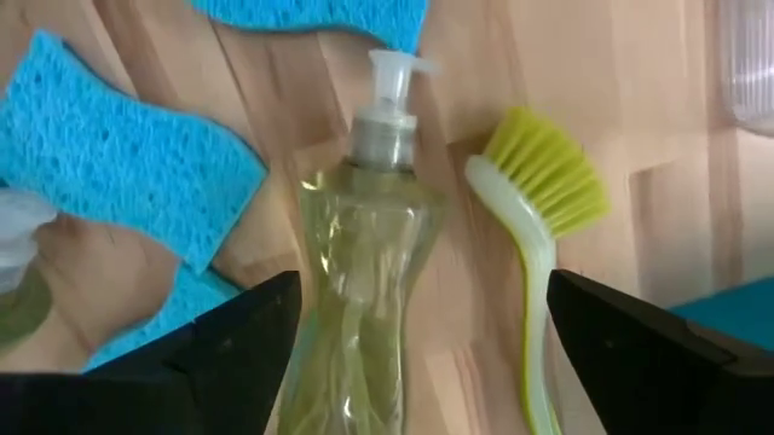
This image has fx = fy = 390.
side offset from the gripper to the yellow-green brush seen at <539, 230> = right by 57 millimetres
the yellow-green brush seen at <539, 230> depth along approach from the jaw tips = 73 millimetres
